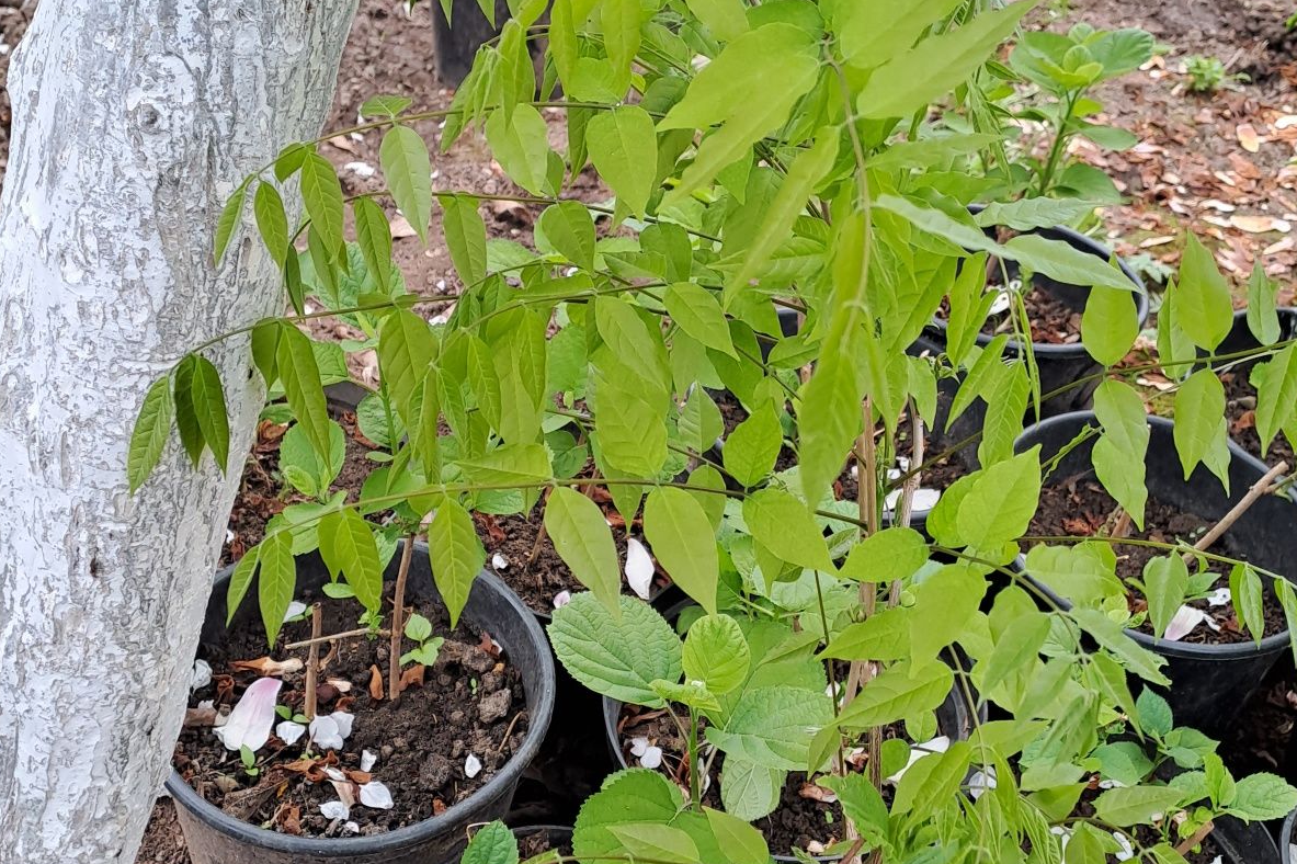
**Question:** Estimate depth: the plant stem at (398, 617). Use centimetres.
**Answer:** 123.4 centimeters

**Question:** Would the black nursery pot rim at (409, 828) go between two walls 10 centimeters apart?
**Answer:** no

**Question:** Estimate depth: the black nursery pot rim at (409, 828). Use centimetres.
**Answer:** 112.1 centimeters

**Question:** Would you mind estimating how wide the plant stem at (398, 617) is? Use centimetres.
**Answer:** 0.7 centimeters

